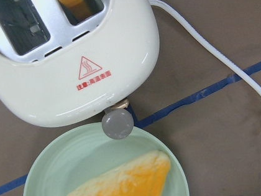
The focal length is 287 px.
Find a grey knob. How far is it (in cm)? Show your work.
Location: (117, 123)
Endpoints: (102, 125), (133, 122)
Span in pixels = √((133 − 102)² + (125 − 122)²) = 31 px
True span ≈ 2.4 cm
Depth = focal length × true span / span in pixels = 287 × 2.4 / 31 = 22.2 cm
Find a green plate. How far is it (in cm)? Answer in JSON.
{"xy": [44, 171], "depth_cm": 35.1}
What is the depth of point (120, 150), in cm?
35.6
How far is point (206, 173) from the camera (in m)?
0.36
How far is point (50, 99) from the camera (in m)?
0.20
